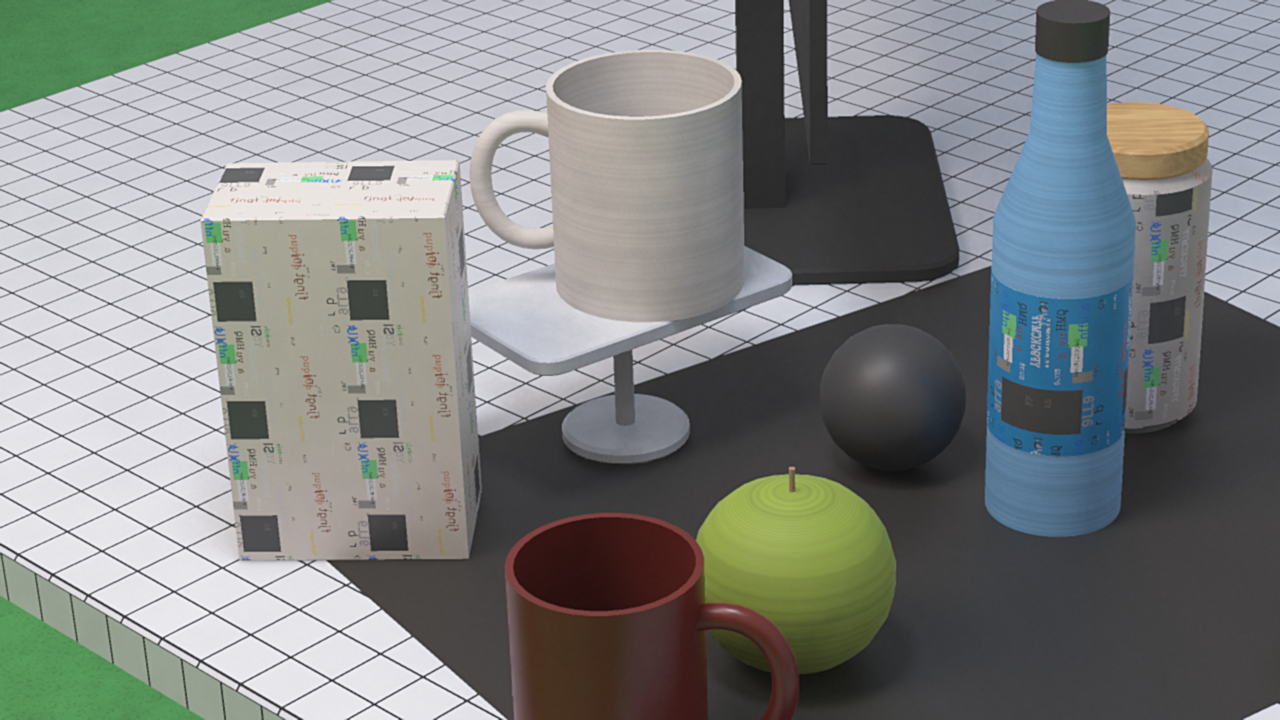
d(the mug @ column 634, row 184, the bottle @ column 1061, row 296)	19.2 cm.
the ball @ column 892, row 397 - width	6.5 cm.
